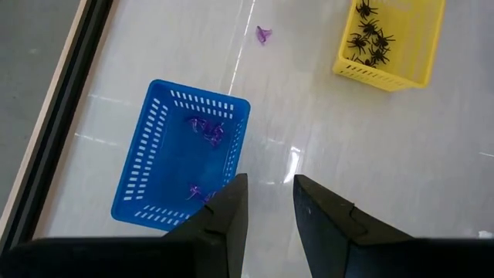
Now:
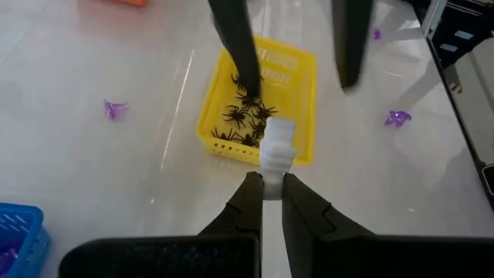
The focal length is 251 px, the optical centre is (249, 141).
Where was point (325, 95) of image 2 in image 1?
[443, 23]
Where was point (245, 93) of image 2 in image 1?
[366, 22]
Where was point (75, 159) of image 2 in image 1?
[242, 72]
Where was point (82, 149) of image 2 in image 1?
[246, 65]
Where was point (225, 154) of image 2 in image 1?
[349, 75]
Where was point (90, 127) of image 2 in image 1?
[249, 49]
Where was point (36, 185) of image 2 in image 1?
[222, 89]
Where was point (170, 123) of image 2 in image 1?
[305, 48]
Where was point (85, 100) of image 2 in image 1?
[243, 27]
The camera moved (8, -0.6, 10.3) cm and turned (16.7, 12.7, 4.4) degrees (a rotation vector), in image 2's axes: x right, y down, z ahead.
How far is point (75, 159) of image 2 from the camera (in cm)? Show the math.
In image 1: (242, 72)
Lens distortion: small
Without the rotation = (242, 72) rotated by (-16.7, -12.7, -4.4) degrees = (183, 149)
Parallax in x = 183 - 75 = 108 px
Pixels from centre = 183 - 249 = -66 px
Depth = (focal length · move right - pixels from centre · move ahead) / parallax = (251 · 8 - (-66) · 10.3) / 108 = (2008 - (-679.8)) / 108 = 2687.8 / 108 = 24.9 cm
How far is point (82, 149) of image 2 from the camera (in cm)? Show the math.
In image 1: (246, 65)
Lens distortion: small
Without the rotation = (246, 65) rotated by (-16.7, -12.7, -4.4) degrees = (187, 142)
Parallax in x = 187 - 82 = 105 px
Pixels from centre = 187 - 249 = -62 px
Depth = (focal length · move right - pixels from centre · move ahead) / parallax = (251 · 8 - (-62) · 10.3) / 105 = (2008 - (-638.6)) / 105 = 2646.6 / 105 = 25.2 cm
